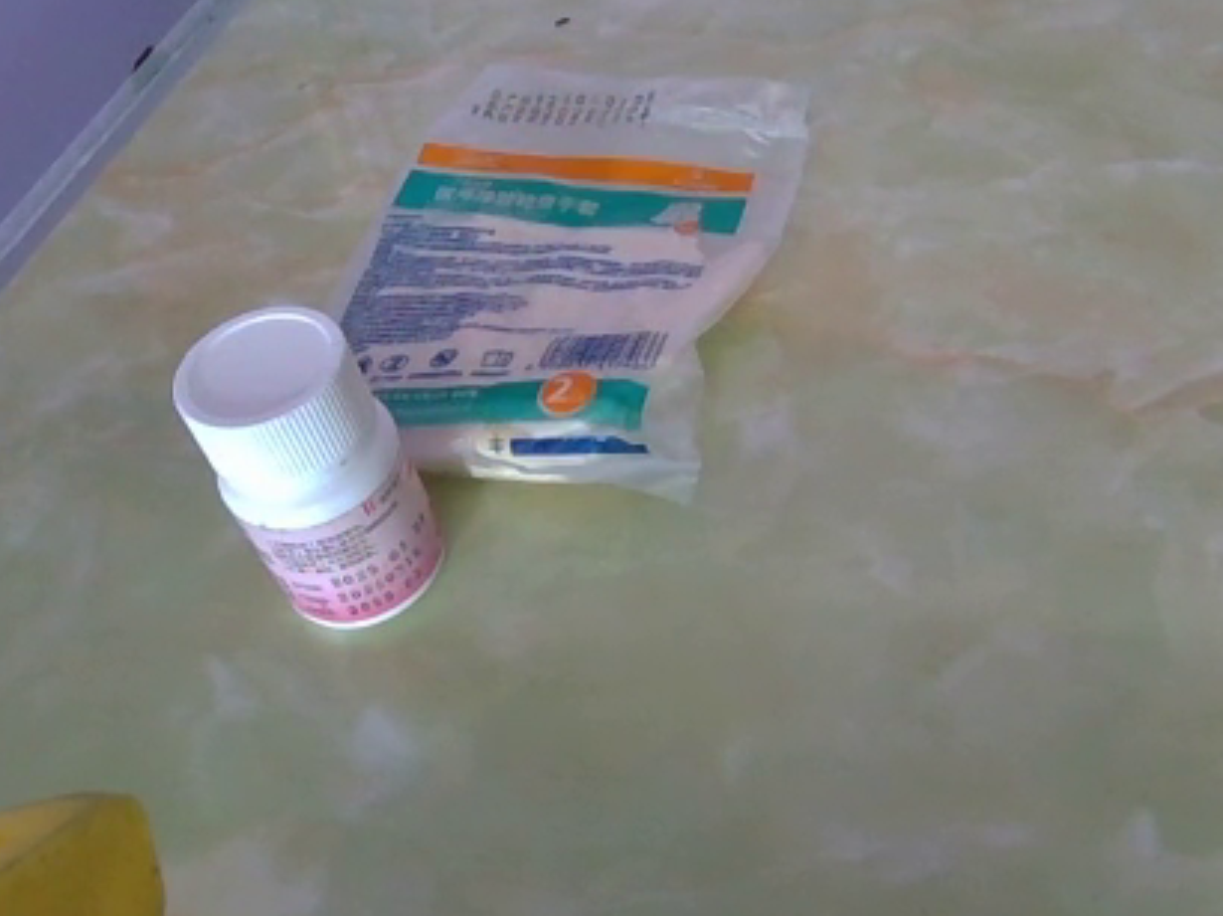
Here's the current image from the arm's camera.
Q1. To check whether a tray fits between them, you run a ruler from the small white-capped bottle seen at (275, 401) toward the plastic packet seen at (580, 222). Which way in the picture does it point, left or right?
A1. Right

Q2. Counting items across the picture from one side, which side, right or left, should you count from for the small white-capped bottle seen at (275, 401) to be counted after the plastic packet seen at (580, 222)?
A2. Right

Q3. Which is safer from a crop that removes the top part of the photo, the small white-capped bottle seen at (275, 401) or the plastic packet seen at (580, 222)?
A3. The small white-capped bottle

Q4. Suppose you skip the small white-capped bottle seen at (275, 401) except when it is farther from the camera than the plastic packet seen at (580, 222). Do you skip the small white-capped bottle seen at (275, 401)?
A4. Yes

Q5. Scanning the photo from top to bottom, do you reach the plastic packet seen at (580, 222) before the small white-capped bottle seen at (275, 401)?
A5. Yes

